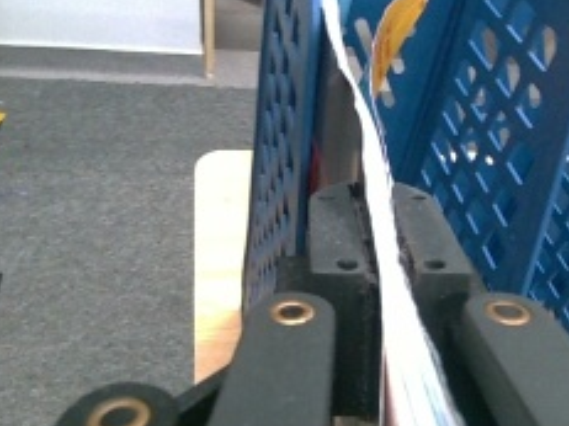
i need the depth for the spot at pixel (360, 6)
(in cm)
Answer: 21.9 cm
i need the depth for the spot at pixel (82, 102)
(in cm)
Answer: 149.3 cm
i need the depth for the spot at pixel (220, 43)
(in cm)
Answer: 175.8 cm
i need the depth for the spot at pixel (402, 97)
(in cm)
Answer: 25.6 cm
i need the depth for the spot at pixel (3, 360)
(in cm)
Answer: 98.4 cm
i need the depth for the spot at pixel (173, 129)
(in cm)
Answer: 145.7 cm
